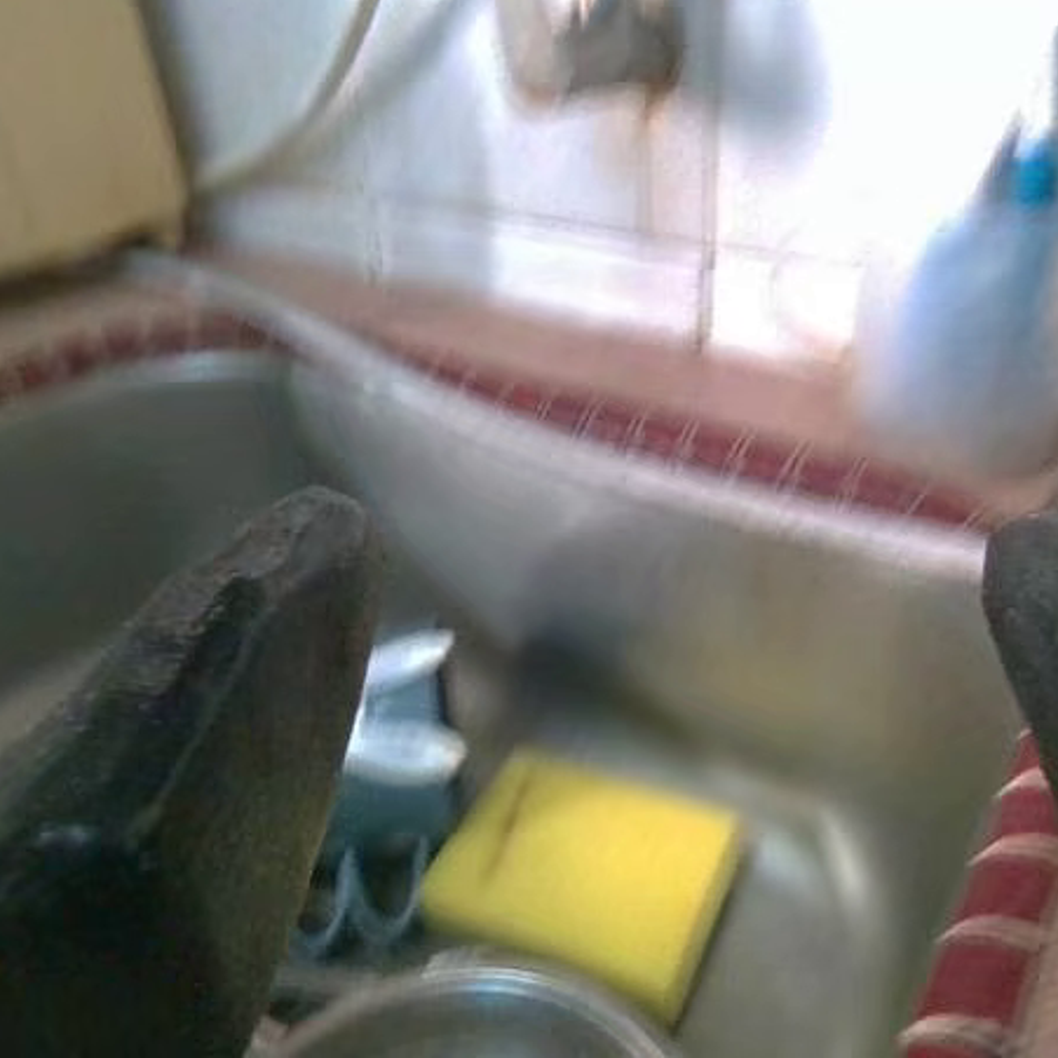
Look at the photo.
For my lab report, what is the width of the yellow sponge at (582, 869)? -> 66 mm
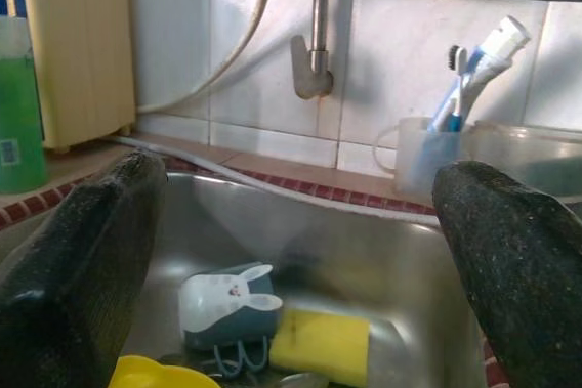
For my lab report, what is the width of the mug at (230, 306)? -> 99 mm
